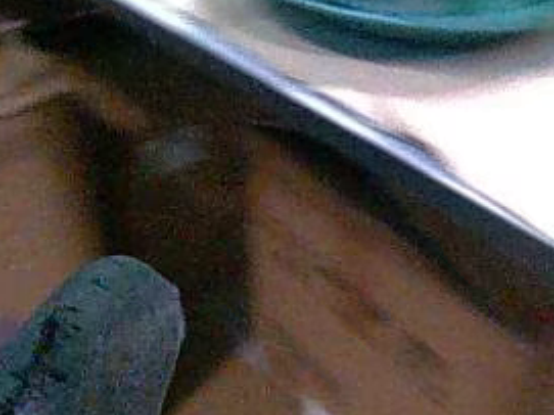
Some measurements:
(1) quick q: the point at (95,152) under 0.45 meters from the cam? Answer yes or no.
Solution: no
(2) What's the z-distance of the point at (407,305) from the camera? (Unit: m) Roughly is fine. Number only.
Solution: 0.62
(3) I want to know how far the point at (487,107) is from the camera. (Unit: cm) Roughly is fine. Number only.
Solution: 36
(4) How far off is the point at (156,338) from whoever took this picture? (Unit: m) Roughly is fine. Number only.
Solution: 0.10
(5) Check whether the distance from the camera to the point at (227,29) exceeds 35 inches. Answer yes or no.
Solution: no
